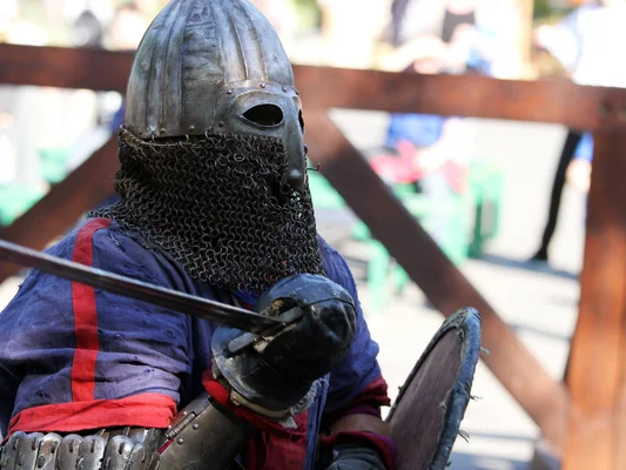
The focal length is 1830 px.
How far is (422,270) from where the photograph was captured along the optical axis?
678 centimetres

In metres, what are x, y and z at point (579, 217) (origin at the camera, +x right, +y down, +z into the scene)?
(2.67, -0.17, 18.39)

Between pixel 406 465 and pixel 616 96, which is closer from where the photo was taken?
pixel 406 465

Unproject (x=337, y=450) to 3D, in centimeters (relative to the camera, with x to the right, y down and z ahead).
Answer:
(5, 45, 382)

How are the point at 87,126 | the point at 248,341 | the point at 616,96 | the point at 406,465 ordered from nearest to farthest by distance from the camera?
the point at 248,341 → the point at 406,465 → the point at 616,96 → the point at 87,126

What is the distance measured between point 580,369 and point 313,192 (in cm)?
682

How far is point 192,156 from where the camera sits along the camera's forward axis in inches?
139

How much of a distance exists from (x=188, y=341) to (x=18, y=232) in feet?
11.6

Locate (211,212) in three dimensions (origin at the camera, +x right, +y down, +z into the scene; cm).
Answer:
(-20, -4, 357)

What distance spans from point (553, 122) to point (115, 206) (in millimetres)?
3267

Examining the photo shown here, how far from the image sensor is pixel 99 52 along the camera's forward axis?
676 cm

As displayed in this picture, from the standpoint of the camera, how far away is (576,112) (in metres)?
6.65

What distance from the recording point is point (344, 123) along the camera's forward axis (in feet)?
71.8

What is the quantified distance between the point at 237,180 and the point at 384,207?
3250 mm

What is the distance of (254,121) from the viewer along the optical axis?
3599 mm

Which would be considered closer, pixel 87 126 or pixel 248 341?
pixel 248 341

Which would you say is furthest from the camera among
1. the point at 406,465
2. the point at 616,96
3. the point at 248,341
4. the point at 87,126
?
the point at 87,126

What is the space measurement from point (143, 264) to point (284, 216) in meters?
0.33

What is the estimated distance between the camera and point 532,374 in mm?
6746

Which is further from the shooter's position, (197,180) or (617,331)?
(617,331)

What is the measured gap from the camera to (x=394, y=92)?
6724 mm

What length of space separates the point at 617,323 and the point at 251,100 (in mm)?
3471

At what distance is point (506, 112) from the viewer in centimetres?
669
